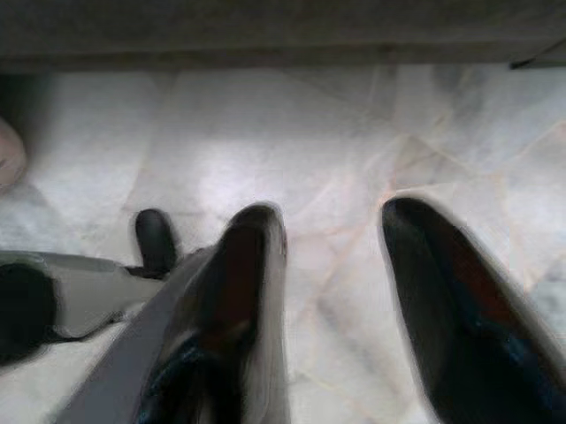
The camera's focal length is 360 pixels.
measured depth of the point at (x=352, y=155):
0.638 metres
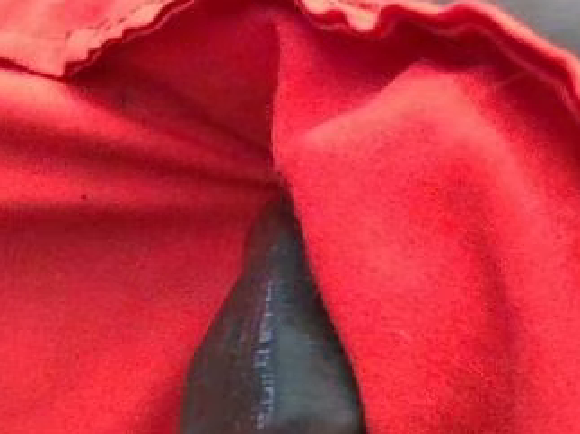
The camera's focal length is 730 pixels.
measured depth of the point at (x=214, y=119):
0.096 metres
